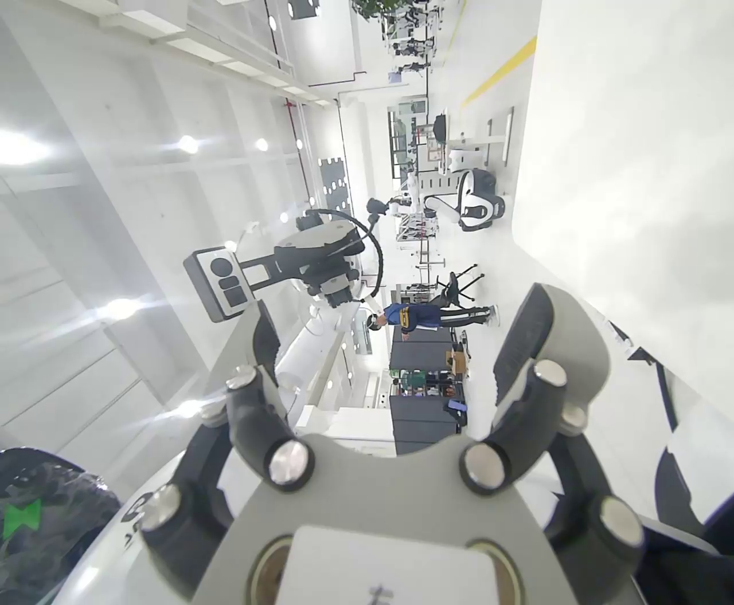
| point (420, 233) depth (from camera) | 605.3 cm |
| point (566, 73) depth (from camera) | 38.4 cm |
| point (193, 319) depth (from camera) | 446.1 cm |
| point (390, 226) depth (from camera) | 654.7 cm |
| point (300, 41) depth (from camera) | 563.4 cm |
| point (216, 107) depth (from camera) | 476.2 cm |
